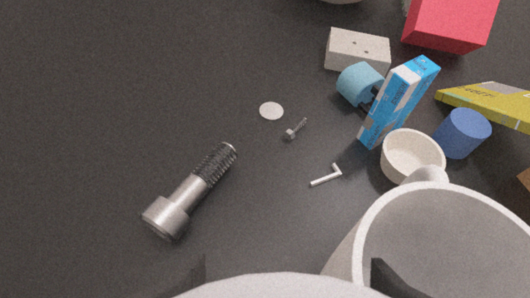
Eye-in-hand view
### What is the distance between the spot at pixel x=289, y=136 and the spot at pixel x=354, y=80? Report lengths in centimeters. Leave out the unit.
9.2

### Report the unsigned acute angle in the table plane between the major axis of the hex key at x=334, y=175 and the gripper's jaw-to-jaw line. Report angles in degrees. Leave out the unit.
28

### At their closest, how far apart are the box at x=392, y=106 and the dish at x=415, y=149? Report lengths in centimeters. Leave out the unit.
0.3

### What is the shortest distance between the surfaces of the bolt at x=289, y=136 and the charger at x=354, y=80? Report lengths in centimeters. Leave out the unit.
5.5

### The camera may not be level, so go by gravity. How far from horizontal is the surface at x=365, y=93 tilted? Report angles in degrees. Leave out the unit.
90

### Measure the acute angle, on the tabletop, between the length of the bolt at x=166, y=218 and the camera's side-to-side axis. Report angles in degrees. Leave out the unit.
58

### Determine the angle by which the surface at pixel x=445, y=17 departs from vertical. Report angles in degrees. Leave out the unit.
47

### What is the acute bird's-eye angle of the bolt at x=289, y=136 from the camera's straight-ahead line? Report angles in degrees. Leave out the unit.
36

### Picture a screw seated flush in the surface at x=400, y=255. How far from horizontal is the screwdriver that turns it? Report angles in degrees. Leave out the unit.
4

